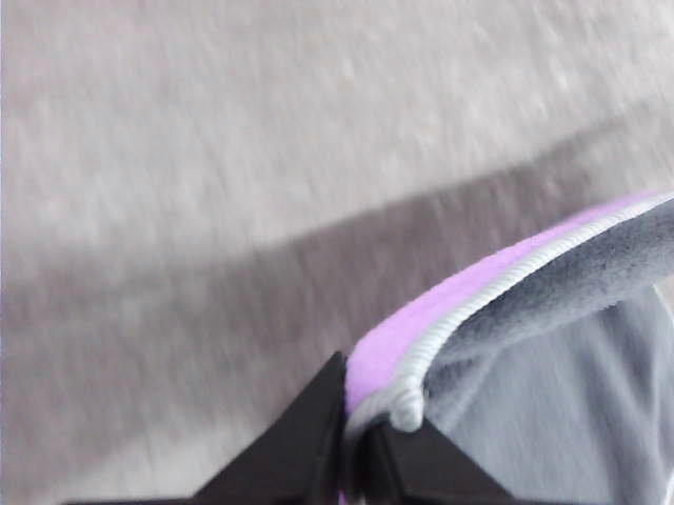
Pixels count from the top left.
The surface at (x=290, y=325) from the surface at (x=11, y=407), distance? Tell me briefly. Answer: Looks like 3.3 inches.
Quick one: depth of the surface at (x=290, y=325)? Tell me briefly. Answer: I'd say 6.8 inches.
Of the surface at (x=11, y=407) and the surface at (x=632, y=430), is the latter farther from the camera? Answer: Yes
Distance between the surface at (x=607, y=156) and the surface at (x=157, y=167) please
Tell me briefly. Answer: Roughly 9.2 inches in a straight line.
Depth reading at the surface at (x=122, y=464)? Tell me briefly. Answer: Around 5.6 inches.
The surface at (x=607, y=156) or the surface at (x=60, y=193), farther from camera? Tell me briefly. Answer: The surface at (x=607, y=156) sits farther back.
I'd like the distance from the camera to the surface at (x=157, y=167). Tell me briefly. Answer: Approximately 6.4 inches.
